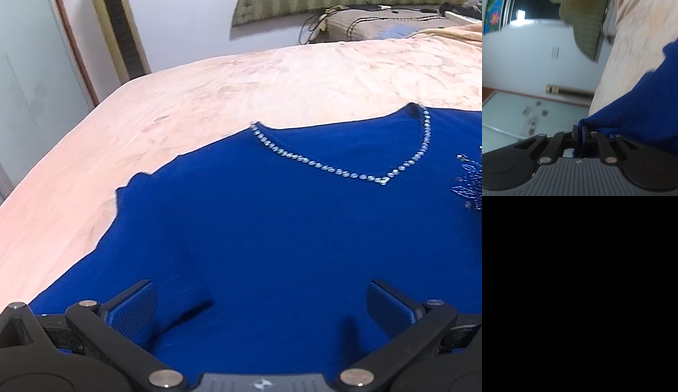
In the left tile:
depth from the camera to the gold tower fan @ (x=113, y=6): around 99.4 cm
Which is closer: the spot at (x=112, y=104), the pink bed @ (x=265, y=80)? the pink bed @ (x=265, y=80)
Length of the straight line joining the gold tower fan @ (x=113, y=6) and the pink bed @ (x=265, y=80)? around 90.0 cm
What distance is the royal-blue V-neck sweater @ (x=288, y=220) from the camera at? around 22.3 cm
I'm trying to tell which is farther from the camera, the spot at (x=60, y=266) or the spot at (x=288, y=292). the spot at (x=60, y=266)
